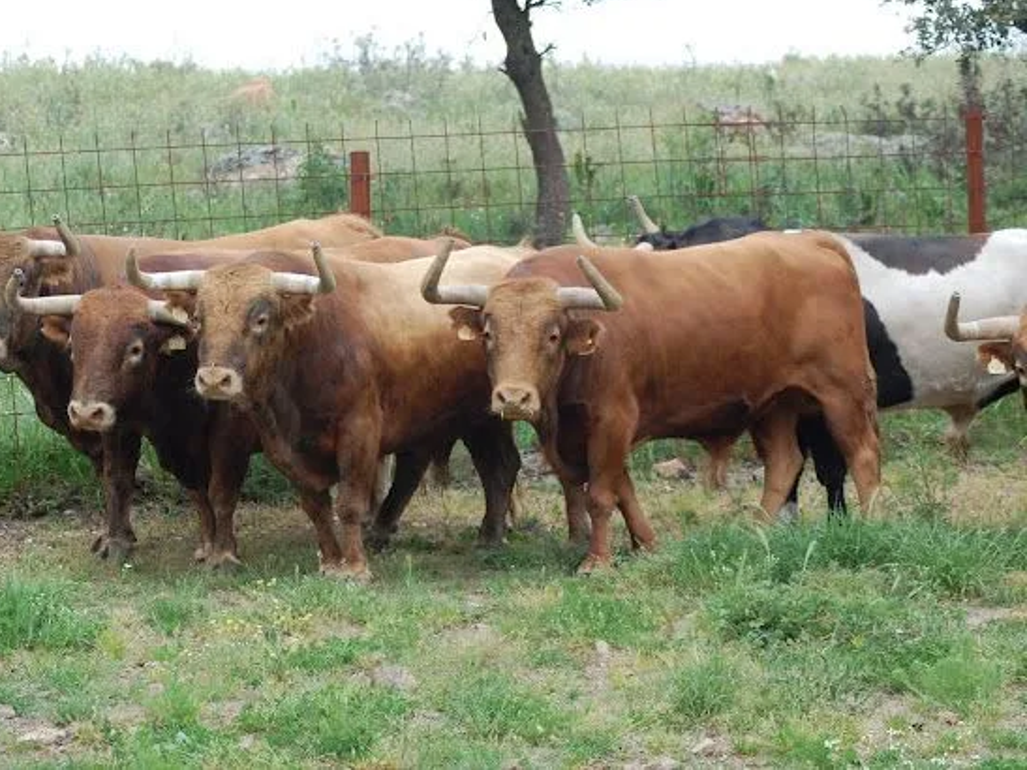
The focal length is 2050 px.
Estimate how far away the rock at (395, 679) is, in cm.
826.6
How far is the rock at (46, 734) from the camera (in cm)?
754.3
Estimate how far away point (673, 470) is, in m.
13.938
